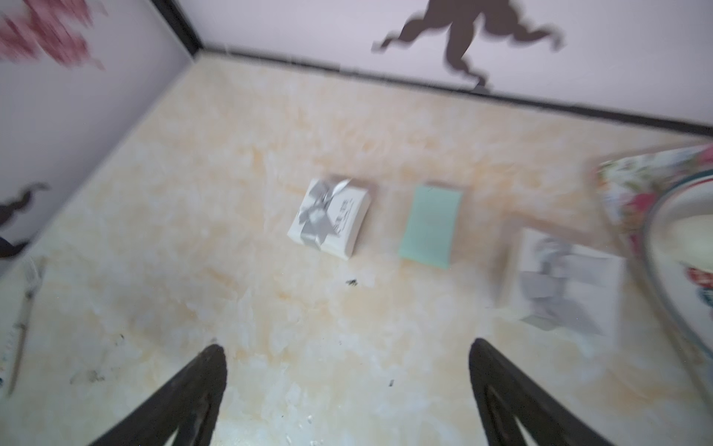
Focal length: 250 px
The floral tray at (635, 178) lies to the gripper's right.
